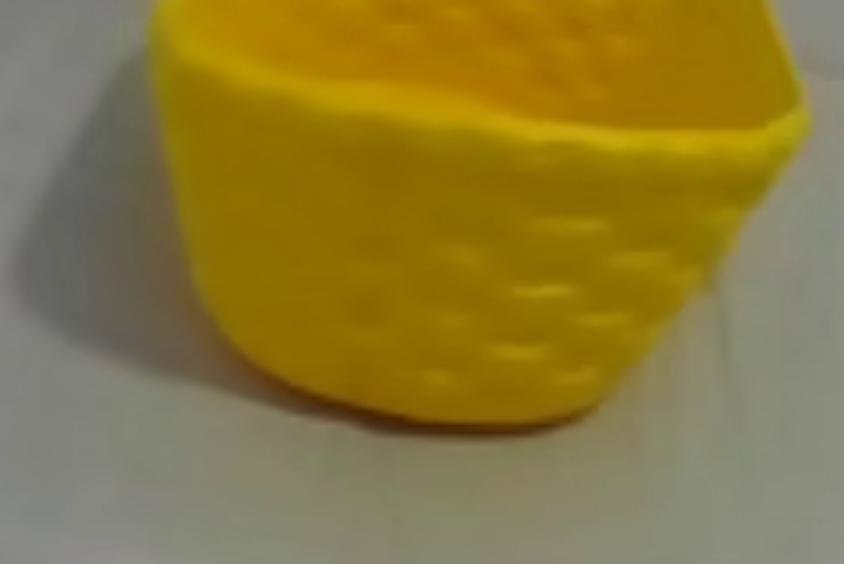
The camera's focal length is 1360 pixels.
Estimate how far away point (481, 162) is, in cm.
34.1
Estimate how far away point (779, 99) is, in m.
0.40
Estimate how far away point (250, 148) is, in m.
0.35
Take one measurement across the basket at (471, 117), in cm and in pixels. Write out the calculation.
Real size ≈ 17.9 cm
Opposite edges: (148, 51), (754, 213)
Size in pixels = √((754 − 148)² + (213 − 51)²) = 627 px
